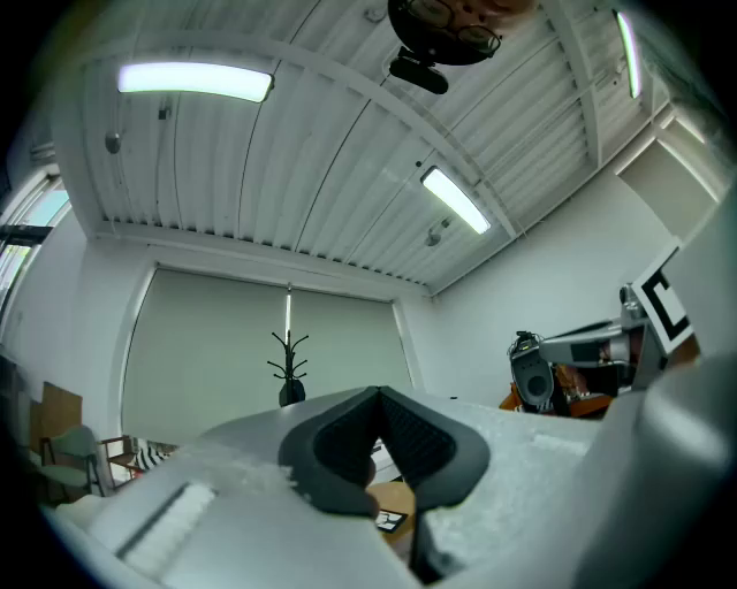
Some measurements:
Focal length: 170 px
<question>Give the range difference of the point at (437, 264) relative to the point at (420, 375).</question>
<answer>0.55 m</answer>
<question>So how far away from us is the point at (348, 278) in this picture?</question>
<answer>2.45 m</answer>
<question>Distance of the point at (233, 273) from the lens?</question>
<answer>1.71 m</answer>
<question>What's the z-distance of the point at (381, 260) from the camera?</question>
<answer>2.59 m</answer>
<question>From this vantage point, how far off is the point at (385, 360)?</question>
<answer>2.37 m</answer>
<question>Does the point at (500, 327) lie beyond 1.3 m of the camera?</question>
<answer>yes</answer>
